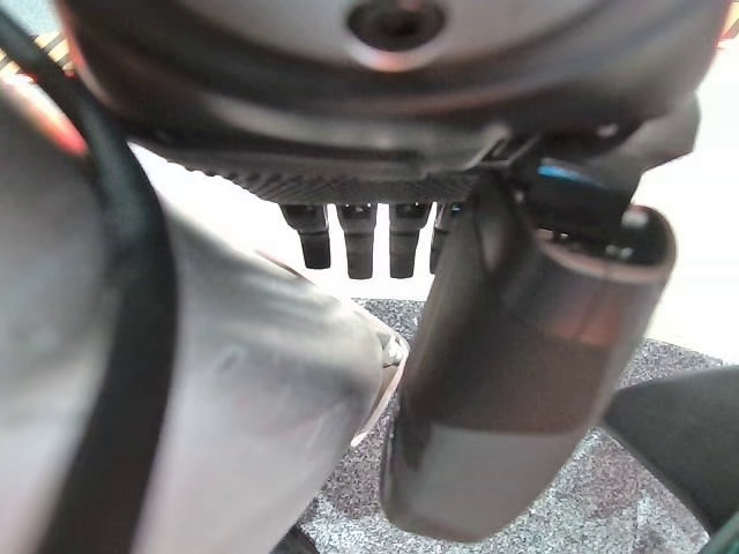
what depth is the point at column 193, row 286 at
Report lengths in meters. Its depth is about 0.081 meters.
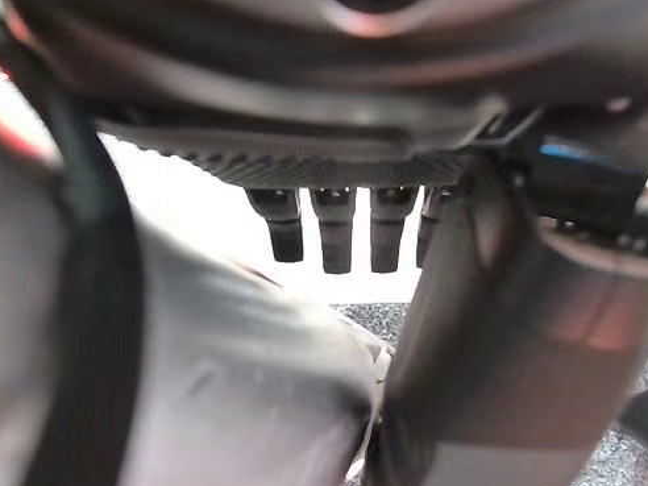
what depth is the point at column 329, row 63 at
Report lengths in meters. Its depth is about 0.054 meters.
